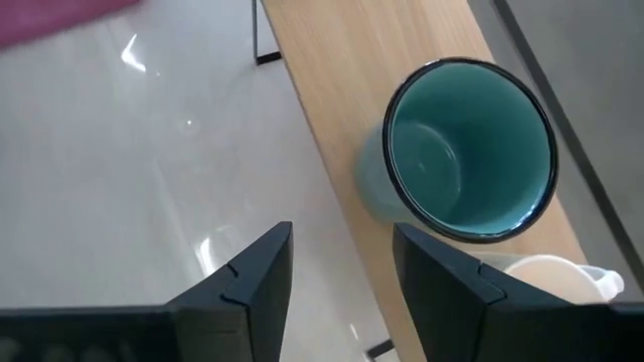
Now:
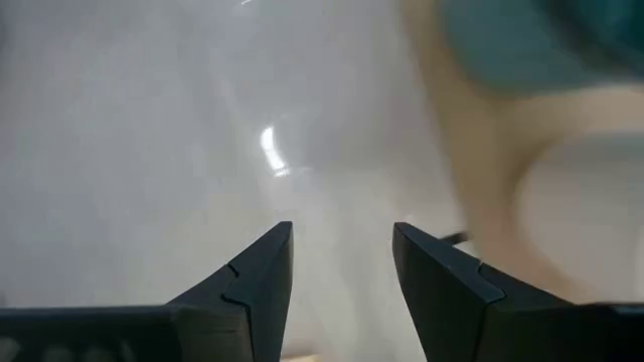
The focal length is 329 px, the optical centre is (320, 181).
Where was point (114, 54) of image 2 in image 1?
[81, 192]
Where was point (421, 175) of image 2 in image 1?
[353, 288]
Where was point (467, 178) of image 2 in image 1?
[383, 293]
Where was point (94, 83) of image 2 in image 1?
[56, 218]
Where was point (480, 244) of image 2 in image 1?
[400, 345]
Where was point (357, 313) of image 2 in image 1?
out of view
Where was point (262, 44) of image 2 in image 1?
[218, 184]
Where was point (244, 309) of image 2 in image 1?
on the gripper
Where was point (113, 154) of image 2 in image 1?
[63, 284]
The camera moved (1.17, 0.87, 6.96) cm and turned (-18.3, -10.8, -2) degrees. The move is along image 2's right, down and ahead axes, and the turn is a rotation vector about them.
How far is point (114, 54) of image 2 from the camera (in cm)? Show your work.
Same point in image 1: (81, 192)
Lens distortion: small
Corrected for the turn = (81, 192) rotated by (18.3, 10.8, 2) degrees = (159, 82)
Disparity in x = 159 − 114 = 45 px
Pixels from centre = 159 − 320 = -161 px
Depth = (focal length × move right − pixels from centre × move ahead) ÷ disparity = (329 × 1.17 − (-161) × 6.96) ÷ 45 = (384.93 − (-1120.56)) ÷ 45 = 1505.49 ÷ 45 = 33.5 cm
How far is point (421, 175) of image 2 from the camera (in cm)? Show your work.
Same point in image 1: (353, 288)
Lens distortion: small
Corrected for the turn = (353, 288) rotated by (18.3, 10.8, 2) degrees = (413, 183)
Disparity in x = 413 − 421 = -8 px, too small to triangulate
Depth ≈ 34.5 cm
